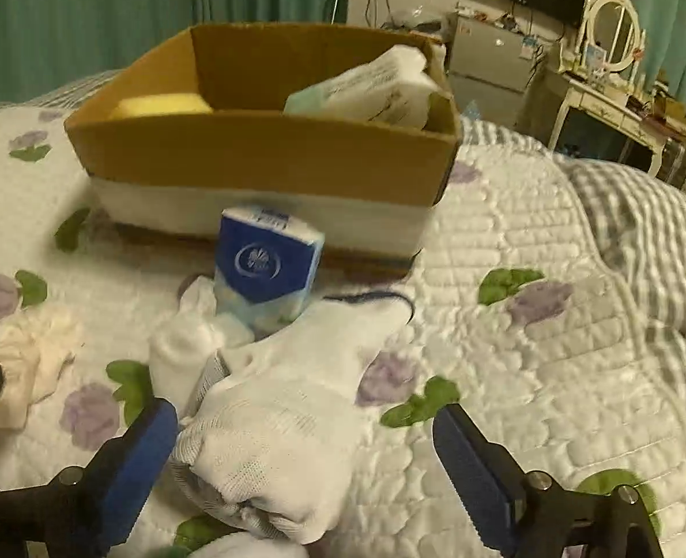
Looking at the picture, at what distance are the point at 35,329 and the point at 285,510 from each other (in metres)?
0.210

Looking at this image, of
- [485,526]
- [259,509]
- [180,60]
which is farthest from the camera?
[180,60]

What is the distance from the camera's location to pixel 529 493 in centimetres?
6.3

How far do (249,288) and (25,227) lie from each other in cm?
23.1

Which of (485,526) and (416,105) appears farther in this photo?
(416,105)

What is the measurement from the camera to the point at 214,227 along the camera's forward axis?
20.4cm

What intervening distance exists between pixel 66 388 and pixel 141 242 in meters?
0.120

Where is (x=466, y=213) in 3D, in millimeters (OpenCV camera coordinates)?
(96, -51, 261)

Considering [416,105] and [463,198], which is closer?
[416,105]

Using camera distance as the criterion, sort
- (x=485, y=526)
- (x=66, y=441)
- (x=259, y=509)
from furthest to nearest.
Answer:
(x=66, y=441)
(x=259, y=509)
(x=485, y=526)

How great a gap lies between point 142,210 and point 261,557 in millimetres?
203

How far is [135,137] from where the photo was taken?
15.2 centimetres

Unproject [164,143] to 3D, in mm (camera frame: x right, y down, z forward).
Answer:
(-88, -71, 156)

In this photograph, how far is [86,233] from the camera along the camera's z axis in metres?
0.232

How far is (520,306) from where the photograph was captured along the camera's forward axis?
0.203 meters

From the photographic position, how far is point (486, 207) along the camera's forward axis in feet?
0.855

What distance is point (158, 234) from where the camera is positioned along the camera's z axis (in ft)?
0.715

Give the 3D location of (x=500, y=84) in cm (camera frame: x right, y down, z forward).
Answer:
(77.2, -93.2, 140.0)

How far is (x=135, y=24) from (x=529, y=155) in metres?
1.764

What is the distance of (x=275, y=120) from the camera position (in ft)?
0.480

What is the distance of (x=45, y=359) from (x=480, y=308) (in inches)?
11.18

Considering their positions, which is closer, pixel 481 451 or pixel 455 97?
pixel 481 451

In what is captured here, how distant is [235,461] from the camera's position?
0.317ft
